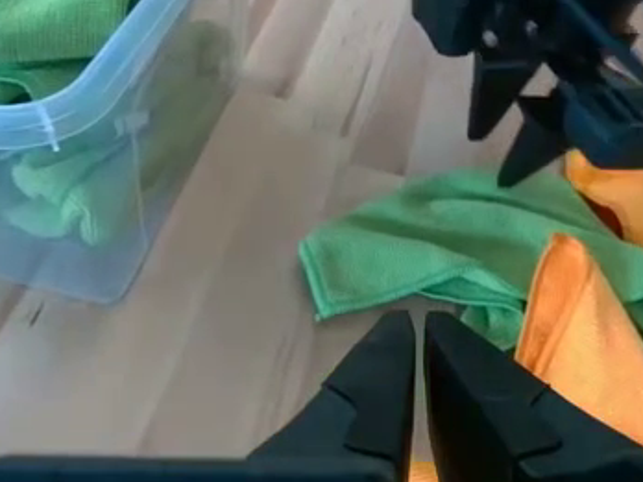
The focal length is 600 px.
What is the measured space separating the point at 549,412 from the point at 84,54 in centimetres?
23.8

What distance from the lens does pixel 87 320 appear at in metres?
0.314

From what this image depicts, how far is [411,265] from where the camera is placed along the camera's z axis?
1.036 feet

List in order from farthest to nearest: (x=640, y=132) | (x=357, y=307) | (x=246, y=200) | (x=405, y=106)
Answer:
1. (x=405, y=106)
2. (x=246, y=200)
3. (x=357, y=307)
4. (x=640, y=132)

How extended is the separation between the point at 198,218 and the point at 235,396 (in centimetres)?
11.2

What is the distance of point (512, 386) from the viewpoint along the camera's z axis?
72mm

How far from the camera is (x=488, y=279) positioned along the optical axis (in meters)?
0.308

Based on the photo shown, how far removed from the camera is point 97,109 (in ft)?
0.665

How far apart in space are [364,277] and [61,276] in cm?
15.5

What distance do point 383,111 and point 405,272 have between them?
0.153m

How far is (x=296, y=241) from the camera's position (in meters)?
0.352

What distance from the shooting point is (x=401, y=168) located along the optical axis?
0.393 meters

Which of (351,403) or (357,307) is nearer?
(351,403)

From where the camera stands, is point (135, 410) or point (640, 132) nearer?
point (640, 132)

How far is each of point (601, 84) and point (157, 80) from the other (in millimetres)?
201

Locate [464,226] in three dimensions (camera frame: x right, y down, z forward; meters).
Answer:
(0.083, -0.008, 0.339)

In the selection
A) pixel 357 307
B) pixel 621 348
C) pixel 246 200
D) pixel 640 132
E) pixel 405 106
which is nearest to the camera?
pixel 640 132

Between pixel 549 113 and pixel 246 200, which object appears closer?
pixel 549 113

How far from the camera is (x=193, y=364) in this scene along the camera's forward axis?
304 millimetres

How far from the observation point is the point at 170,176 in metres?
0.361

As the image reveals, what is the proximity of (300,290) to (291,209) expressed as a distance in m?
0.058

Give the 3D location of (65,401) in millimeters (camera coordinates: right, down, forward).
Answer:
(-119, 75, 289)

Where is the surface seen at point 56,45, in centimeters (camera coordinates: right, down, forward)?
(-10.5, -7.8, 24.5)
